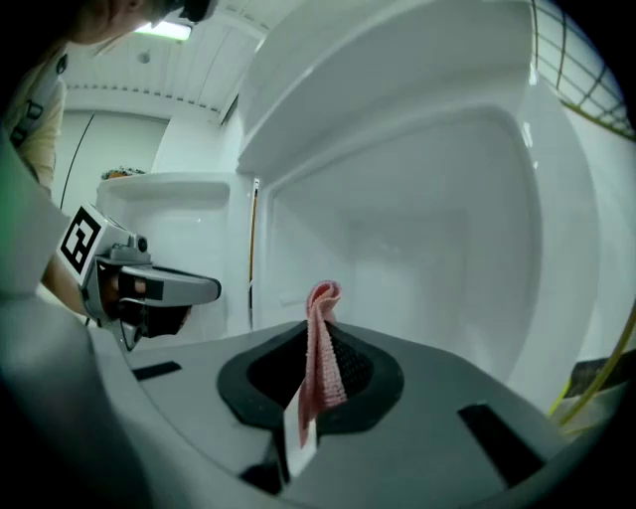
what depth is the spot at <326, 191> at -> 19.8 cm
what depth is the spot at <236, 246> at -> 18.3 cm
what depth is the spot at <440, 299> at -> 16.7 cm
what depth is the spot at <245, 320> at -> 18.8 cm
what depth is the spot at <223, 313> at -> 20.2 cm
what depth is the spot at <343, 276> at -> 27.2 cm
